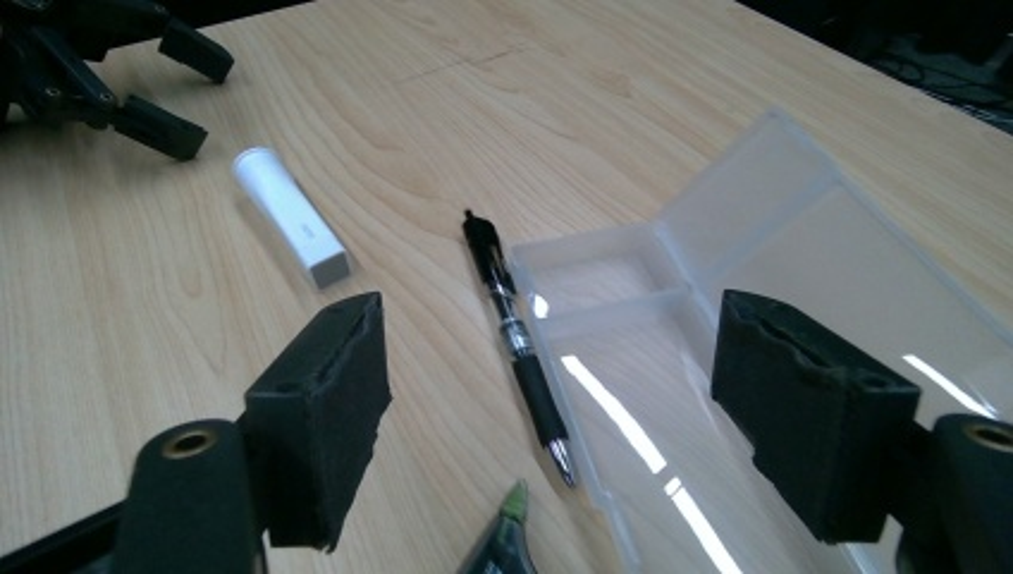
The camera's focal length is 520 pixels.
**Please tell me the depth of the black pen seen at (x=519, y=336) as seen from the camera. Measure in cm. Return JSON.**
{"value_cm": 22.4}

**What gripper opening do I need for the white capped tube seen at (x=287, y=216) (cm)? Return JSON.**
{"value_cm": 1.9}

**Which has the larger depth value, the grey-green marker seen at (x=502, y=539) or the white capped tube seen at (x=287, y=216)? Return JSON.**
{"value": "white capped tube"}

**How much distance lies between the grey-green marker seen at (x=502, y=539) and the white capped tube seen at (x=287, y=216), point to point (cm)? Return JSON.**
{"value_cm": 17.4}

